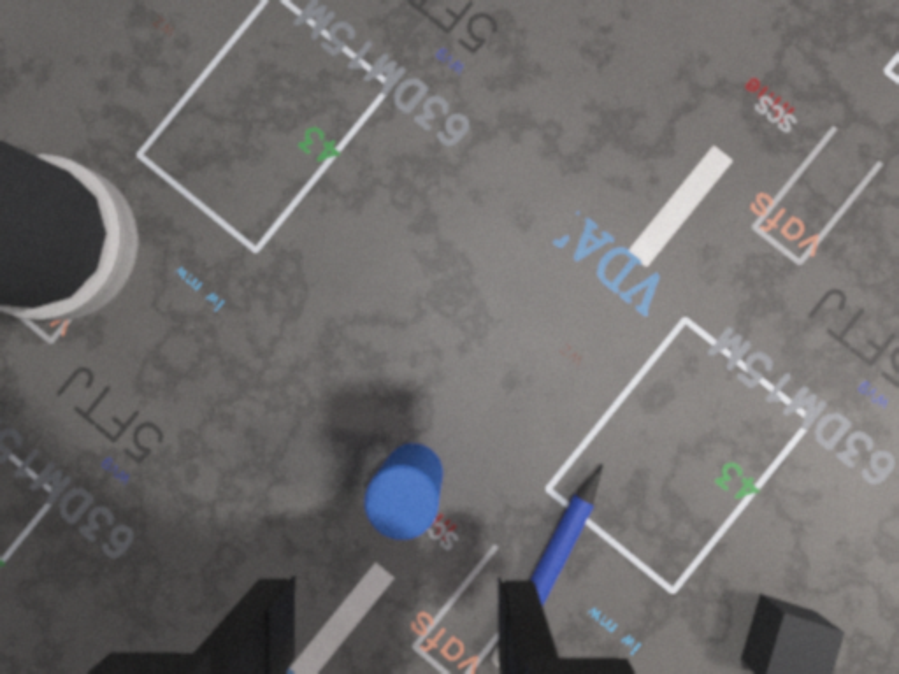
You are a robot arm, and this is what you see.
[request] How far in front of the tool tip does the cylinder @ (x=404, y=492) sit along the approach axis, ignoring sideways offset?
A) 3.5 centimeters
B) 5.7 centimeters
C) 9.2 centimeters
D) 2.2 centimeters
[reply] C
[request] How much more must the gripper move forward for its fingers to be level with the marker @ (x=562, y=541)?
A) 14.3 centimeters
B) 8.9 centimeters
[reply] A
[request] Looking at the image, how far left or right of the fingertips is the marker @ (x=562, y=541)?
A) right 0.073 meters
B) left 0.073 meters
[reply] A
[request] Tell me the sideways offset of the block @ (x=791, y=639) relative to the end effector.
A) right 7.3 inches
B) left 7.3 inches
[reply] A
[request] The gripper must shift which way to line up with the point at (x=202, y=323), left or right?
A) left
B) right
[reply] A
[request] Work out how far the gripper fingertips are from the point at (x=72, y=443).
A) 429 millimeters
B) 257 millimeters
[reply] B
